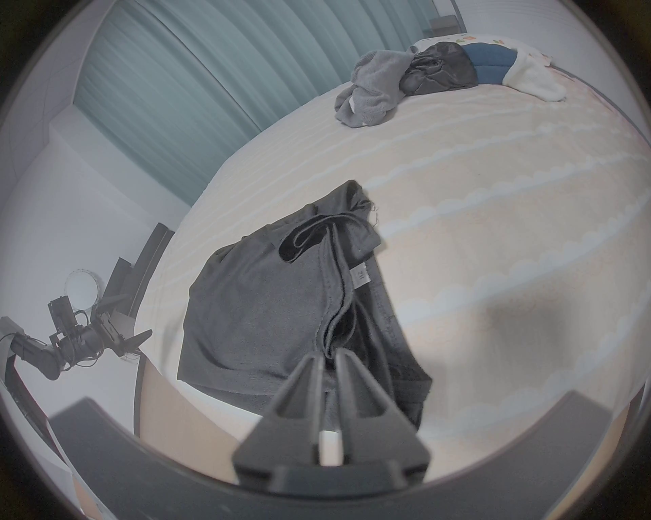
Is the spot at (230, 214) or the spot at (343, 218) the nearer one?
Of the spot at (230, 214) and the spot at (343, 218), the one in front from the camera's view is the spot at (343, 218).
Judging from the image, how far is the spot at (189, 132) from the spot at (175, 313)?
Measured point to point, the spot at (189, 132) and the spot at (175, 313) are 189.0 cm apart.
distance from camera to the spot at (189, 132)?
From the viewpoint of this photo, the spot at (189, 132) is 119.4 cm away.
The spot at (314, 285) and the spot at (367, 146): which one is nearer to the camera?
Depth-wise, of the spot at (314, 285) and the spot at (367, 146), the nearer is the spot at (314, 285).
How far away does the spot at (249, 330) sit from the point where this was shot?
The scene depth at the spot at (249, 330) is 14.8 cm.
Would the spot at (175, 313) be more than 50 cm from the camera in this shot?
no
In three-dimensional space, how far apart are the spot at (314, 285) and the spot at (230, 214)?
Measured in 3D, the distance from the spot at (314, 285) to the spot at (230, 214) is 36.4 cm.
